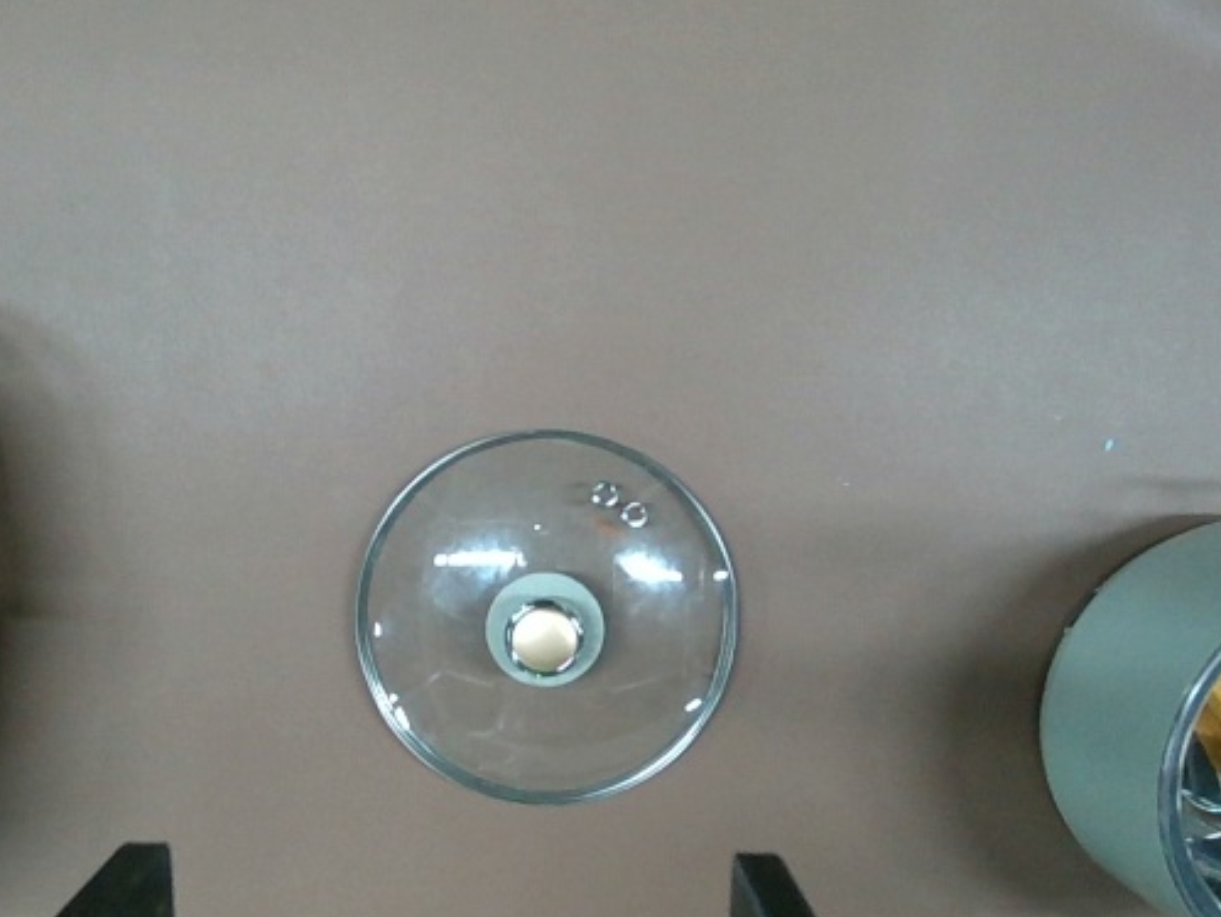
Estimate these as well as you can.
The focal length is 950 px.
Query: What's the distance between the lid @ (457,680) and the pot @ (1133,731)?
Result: 38.1cm
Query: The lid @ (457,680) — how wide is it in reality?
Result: 24.2cm
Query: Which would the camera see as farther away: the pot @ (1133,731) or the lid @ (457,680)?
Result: the lid
